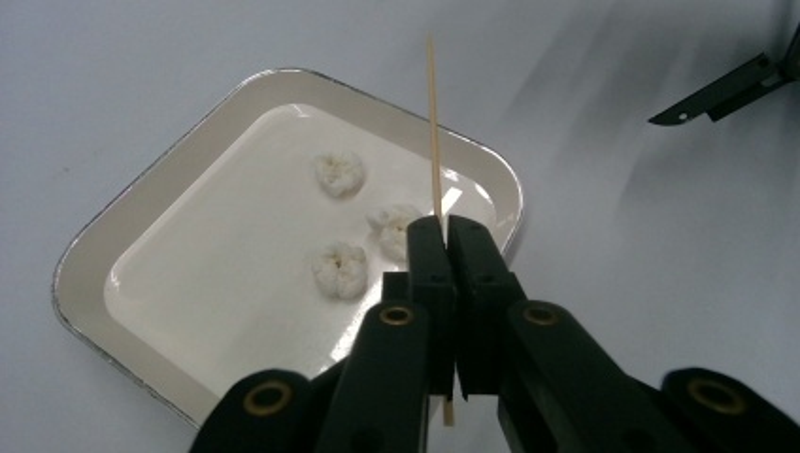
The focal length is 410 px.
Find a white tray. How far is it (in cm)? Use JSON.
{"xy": [187, 295], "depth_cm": 16.9}
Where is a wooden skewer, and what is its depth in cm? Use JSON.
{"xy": [431, 63], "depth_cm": 23.2}
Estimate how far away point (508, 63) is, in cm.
23.6
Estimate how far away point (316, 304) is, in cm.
16.7
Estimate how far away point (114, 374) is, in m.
0.157
